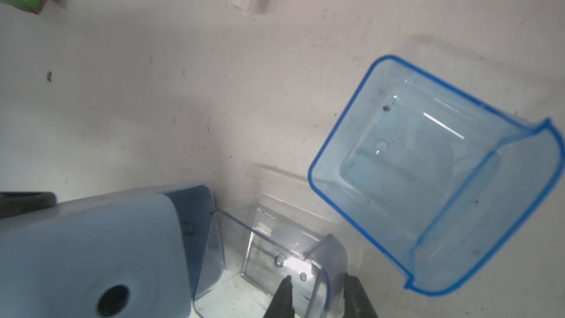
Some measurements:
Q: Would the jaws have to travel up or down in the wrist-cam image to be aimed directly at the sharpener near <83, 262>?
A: up
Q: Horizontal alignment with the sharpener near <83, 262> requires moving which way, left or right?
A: left
